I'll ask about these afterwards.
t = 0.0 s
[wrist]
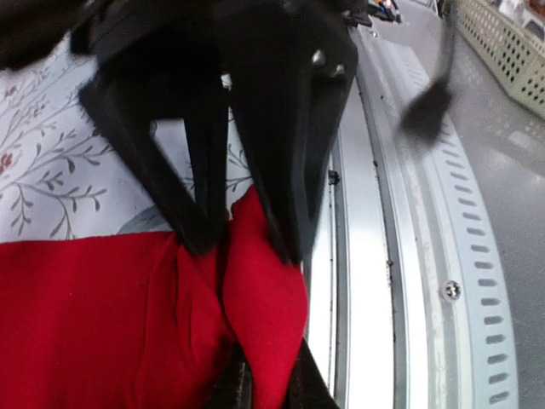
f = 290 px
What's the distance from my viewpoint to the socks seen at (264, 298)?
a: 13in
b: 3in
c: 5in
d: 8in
b
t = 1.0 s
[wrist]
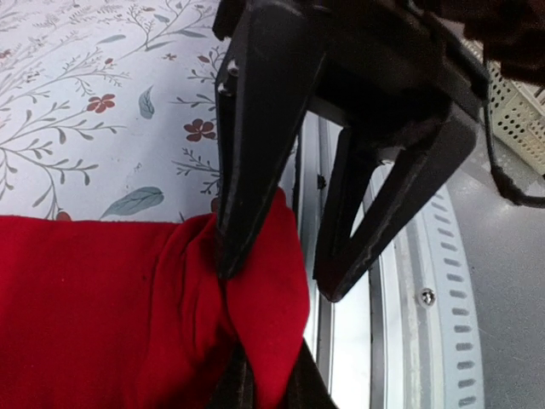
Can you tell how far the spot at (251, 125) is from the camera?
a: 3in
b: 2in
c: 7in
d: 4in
a
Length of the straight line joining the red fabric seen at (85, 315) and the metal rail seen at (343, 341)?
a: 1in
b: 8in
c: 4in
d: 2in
c
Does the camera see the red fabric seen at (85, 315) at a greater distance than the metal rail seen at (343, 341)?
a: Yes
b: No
b
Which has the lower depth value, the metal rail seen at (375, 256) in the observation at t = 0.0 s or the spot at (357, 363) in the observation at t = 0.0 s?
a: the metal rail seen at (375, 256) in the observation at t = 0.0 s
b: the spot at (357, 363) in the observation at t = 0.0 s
b
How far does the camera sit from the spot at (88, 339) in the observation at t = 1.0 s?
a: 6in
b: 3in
b
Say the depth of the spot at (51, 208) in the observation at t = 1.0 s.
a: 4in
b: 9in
a
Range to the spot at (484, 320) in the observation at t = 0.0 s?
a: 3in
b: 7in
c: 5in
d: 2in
c
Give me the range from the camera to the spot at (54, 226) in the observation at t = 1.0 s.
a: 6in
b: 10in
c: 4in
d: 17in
c
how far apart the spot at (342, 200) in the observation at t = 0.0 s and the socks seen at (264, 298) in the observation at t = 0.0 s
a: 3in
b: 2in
a
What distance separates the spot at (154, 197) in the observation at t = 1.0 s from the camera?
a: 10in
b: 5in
b
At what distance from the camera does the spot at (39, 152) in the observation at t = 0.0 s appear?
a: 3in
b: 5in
b
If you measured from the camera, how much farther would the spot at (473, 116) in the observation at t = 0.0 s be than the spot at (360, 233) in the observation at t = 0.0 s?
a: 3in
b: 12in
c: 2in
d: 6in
a
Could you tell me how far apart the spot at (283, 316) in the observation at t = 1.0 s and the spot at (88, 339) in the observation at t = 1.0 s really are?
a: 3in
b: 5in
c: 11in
a
